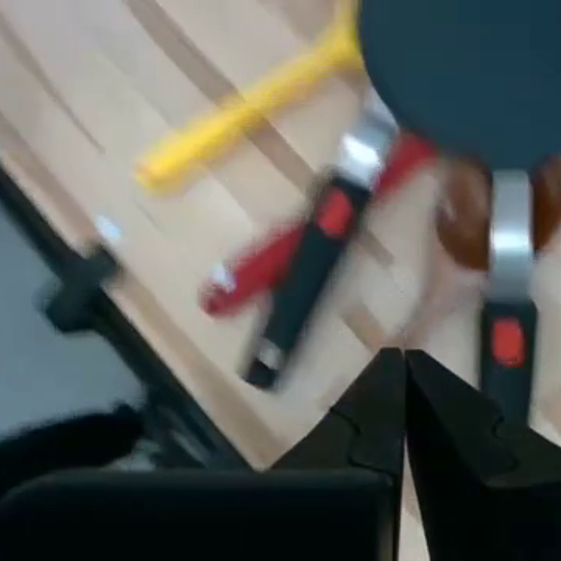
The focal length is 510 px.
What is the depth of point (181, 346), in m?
0.30
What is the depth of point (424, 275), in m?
0.26
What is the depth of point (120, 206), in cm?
30.6
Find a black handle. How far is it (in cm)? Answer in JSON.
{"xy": [508, 318], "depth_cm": 22.8}
